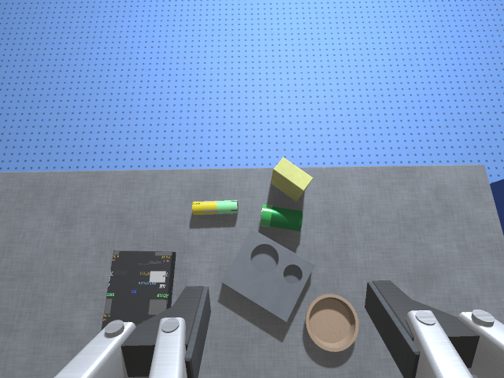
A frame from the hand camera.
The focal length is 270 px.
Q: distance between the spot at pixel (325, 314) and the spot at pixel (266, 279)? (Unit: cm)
10 centimetres.

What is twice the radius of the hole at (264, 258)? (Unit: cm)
4 centimetres.

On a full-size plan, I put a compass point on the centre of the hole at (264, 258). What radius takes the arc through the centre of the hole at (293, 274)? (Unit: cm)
5 centimetres.

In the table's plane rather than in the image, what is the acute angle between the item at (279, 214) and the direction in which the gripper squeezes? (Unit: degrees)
11 degrees.

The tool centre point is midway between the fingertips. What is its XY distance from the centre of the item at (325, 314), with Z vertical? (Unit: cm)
12 centimetres.

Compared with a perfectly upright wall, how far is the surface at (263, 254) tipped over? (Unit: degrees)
90 degrees.

